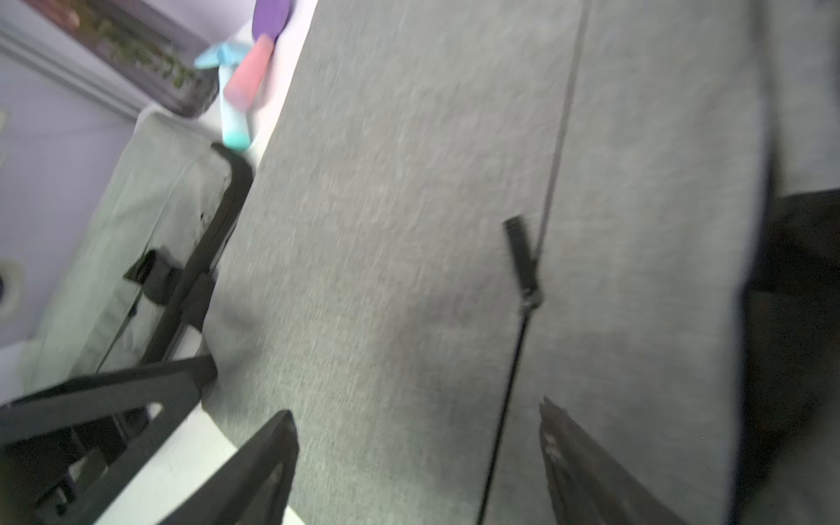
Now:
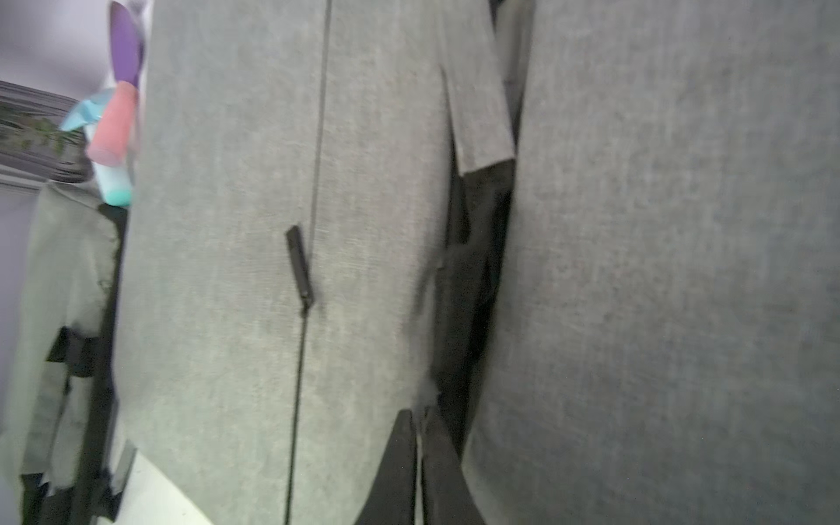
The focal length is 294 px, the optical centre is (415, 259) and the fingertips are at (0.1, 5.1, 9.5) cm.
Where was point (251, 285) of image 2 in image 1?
[441, 271]
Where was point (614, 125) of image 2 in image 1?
out of view
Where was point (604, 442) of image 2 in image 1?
out of view
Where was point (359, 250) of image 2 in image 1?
[608, 255]
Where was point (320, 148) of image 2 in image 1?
[563, 142]
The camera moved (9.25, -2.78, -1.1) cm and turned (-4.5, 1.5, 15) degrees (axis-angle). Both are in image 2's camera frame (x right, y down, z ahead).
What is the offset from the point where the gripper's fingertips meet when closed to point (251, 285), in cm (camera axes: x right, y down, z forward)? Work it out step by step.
Match in image 1: (441, 271)
Lens distortion: small
Corrected for the turn = (441, 271) rotated by (4.5, -1.5, -15) degrees = (433, 242)
Disparity in x = 433 - 251 = 182 px
Pixels from centre = 433 - 415 = 18 px
Depth = (focal length × move right - pixels from centre × move ahead) / disparity = (294 × 9.25 - 18 × (-1.1)) / 182 = (2719.5 - (-19.8)) / 182 = 2739.3 / 182 = 15.1 cm
Right of the camera = (x - centre x) × depth / focal length = (251 - 415) × 15.1 / 294 = -8.4 cm
Down from the camera = (y - centre y) × depth / focal length = (285 - 259) × 15.1 / 294 = 1.3 cm
Offset = (right, down, depth) - fingertips = (-8.4, 1.3, 15.1) - (0.1, 5.1, 9.5) = (-8.5, -3.8, 5.6) cm
Is that point where the fingertips would close? no
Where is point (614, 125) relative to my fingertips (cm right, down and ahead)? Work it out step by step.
Match in image 1: out of view, so can't triangulate
Estimated depth ≈ 7.6 cm
Right of the camera ≈ 5.1 cm
Down from the camera ≈ -3.2 cm
Offset = (right, down, depth) - fingertips = (5.1, -3.2, 7.6) - (0.1, 5.1, 9.5) = (5.0, -8.3, -1.9) cm
Is that point where the fingertips would close? no
